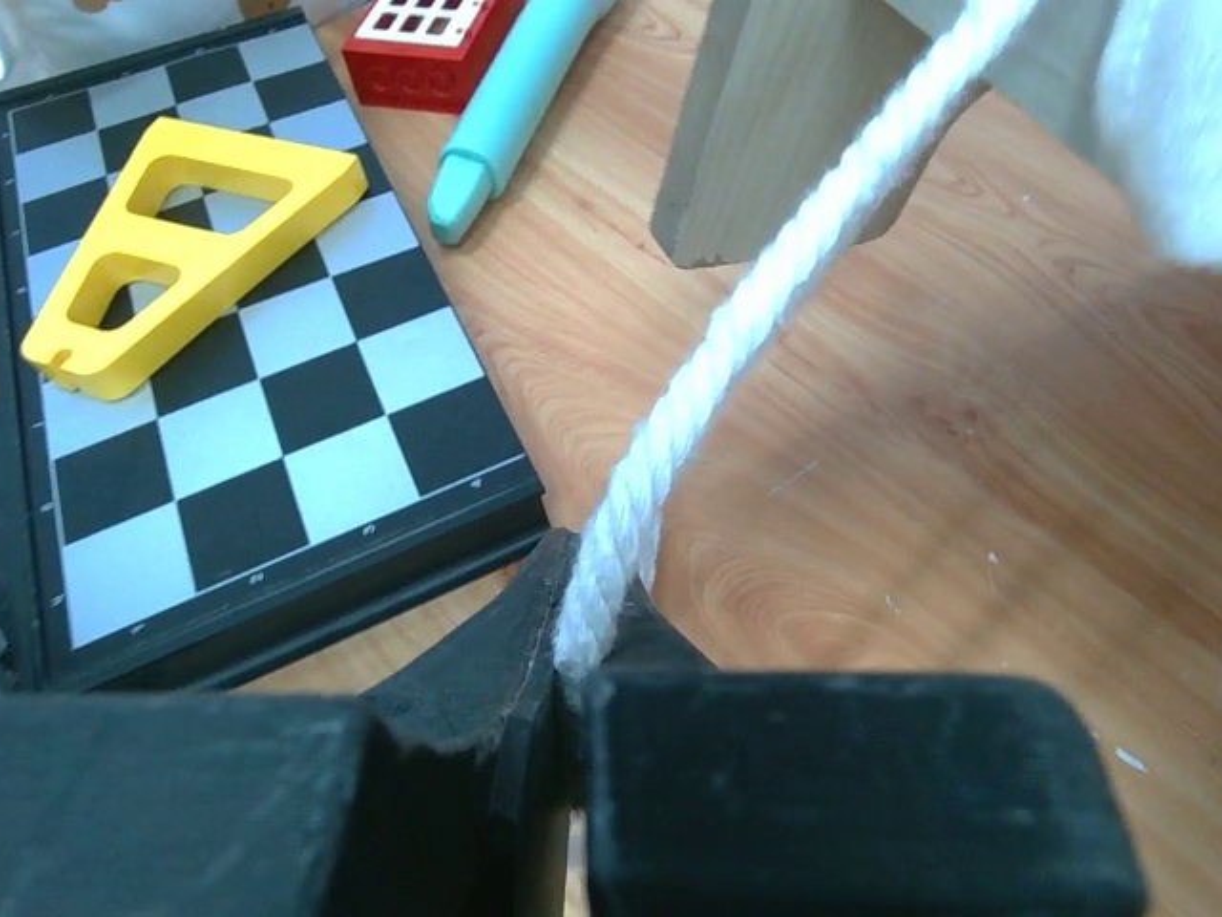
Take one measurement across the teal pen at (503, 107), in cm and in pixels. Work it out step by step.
Actual size ≈ 3.1 cm
Edges: (476, 91), (535, 126)
Size in pixels = √((535 - 476)² + (126 - 91)²) = 69 px
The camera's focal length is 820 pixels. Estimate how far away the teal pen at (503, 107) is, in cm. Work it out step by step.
Depth = focal length × actual size / size in pixels = 820 × 3.1 / 69 = 36.8 cm
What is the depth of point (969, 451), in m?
0.297
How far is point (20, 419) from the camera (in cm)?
27.7
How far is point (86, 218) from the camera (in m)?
0.331
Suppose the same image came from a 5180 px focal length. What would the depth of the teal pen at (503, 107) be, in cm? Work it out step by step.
Depth = focal length × actual size / size in pixels = 5180 × 3.1 / 69 = 232.7 cm
